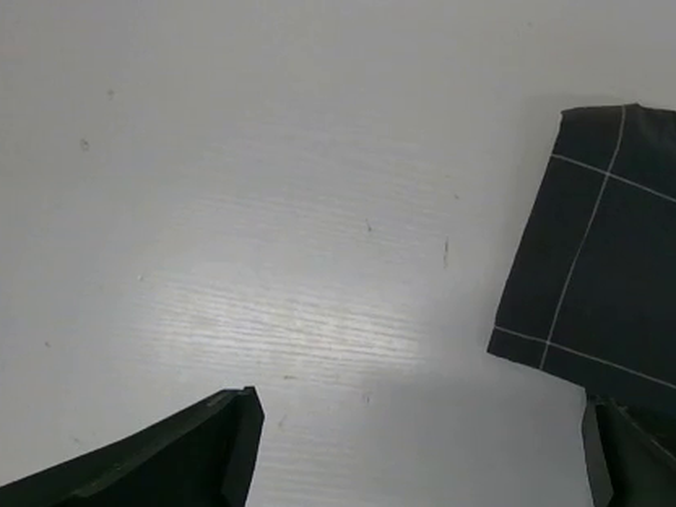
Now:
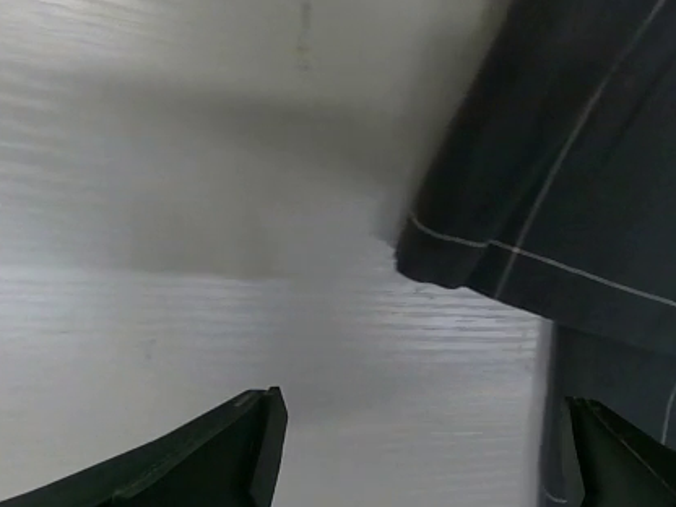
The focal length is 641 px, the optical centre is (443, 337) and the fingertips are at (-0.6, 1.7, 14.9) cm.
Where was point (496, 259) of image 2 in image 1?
[538, 346]
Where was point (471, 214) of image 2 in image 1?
[521, 318]
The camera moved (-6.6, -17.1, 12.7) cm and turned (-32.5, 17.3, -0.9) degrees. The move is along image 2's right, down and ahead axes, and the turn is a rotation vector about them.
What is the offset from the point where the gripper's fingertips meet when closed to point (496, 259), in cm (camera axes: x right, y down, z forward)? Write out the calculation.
Same point in image 1: (538, 346)
Lens distortion: small
Without the rotation = (538, 346) rotated by (32.5, -17.3, 0.9) degrees = (340, -62)
Shift in y = -62 - 259 = -321 px
Pixels from centre = -62 - 337 = -399 px
Depth = (focal length * move down - pixels from centre * move ahead) / shift = (641 * (-17.1) - (-399) * 12.7) / (-321) = (-10961.1 - (-5067.3)) / (-321) = -5893.8 / (-321) = 18.4 cm
Right of the camera = (x - centre x) * depth / focal length = (496 - 443) * 18.4 / 641 = 1.5 cm
Down from the camera = (y - centre y) * depth / focal length = (259 - 337) * 18.4 / 641 = -2.2 cm
Offset = (right, down, depth) - fingertips = (1.5, -2.2, 18.4) - (-0.6, 1.7, 14.9) = (2.1, -3.9, 3.5) cm
If I closed now, would that point be between the fingertips? no
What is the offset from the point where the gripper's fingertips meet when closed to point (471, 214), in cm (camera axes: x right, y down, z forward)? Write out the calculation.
Same point in image 1: (521, 318)
Lens distortion: small
Without the rotation = (521, 318) rotated by (32.5, -17.3, 0.9) degrees = (319, -104)
Shift in y = -104 - 214 = -318 px
Pixels from centre = -104 - 337 = -441 px
Depth = (focal length * move down - pixels from centre * move ahead) / shift = (641 * (-17.1) - (-441) * 12.7) / (-318) = (-10961.1 - (-5600.7)) / (-318) = -5360.4 / (-318) = 16.9 cm
Right of the camera = (x - centre x) * depth / focal length = (471 - 443) * 16.9 / 641 = 0.7 cm
Down from the camera = (y - centre y) * depth / focal length = (214 - 337) * 16.9 / 641 = -3.2 cm
Offset = (right, down, depth) - fingertips = (0.7, -3.2, 16.9) - (-0.6, 1.7, 14.9) = (1.3, -4.9, 2.0) cm
If I closed now, would that point be between the fingertips? no
